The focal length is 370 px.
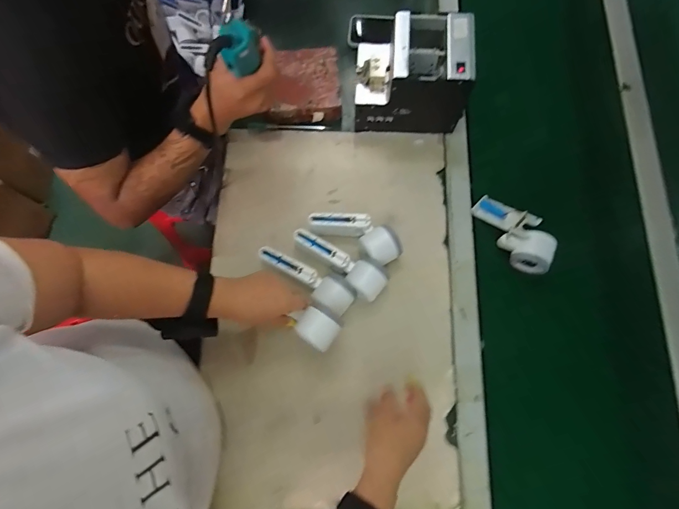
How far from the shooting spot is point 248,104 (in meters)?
0.49

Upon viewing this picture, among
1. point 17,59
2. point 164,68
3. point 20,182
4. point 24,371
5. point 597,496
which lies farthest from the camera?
point 20,182

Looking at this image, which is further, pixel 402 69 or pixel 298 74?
pixel 298 74

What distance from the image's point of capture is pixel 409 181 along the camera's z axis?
66.4 cm

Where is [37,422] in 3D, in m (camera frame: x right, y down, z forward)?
(-0.170, 0.095, 0.207)

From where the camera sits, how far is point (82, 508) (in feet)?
0.70

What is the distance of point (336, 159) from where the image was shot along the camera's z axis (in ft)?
2.22

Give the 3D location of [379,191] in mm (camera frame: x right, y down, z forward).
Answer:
(72, -115, 667)

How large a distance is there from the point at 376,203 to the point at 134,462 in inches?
20.32

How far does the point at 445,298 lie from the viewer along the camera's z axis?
23.69 inches

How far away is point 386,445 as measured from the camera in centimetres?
43.1

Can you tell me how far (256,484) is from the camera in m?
0.54

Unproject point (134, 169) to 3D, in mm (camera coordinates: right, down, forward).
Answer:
(-311, -130, 559)

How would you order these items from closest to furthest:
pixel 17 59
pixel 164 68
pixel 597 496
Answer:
1. pixel 597 496
2. pixel 17 59
3. pixel 164 68

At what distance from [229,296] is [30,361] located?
0.845 ft

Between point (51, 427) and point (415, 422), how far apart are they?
1.204ft

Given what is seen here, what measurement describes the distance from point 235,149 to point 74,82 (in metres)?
0.27

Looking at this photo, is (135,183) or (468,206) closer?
(135,183)

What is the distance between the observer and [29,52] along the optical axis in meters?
0.53

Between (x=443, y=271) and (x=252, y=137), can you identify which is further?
(x=252, y=137)

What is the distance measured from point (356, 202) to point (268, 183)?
16.5 cm

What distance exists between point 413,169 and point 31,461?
61.8 cm

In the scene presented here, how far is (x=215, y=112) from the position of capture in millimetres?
505
